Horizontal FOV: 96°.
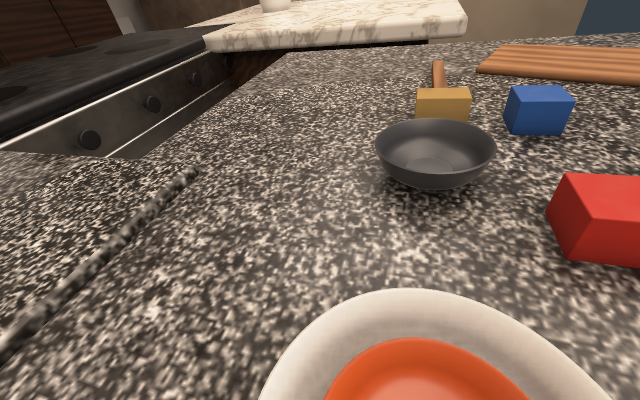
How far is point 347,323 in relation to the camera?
8.44 inches

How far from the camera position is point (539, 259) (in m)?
0.28

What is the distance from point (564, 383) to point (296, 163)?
1.291 feet

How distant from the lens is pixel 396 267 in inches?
11.60

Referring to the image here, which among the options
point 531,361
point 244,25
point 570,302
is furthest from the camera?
point 244,25

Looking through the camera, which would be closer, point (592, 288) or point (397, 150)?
point (592, 288)

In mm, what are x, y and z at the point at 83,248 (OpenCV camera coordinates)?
(-279, 57, 341)

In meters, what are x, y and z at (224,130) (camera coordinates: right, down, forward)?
(-0.202, -0.147, 0.613)

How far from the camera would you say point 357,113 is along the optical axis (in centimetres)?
60.4

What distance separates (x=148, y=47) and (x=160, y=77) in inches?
9.06

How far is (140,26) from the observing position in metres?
3.61

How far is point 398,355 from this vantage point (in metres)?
0.19

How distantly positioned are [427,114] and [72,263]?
1.830 ft

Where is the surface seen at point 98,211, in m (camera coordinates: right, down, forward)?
(-0.304, 0.016, 0.397)

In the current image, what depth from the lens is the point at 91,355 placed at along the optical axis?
258mm

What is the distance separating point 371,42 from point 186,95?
0.75 m

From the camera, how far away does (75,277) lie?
0.32 m

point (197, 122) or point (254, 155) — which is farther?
point (197, 122)

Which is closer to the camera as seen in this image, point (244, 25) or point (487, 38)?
point (244, 25)

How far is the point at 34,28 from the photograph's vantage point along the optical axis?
207.5 centimetres

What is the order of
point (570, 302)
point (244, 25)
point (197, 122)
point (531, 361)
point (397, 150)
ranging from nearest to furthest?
point (531, 361) → point (570, 302) → point (397, 150) → point (197, 122) → point (244, 25)

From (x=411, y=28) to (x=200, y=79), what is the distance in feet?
2.71

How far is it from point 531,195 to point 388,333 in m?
0.27
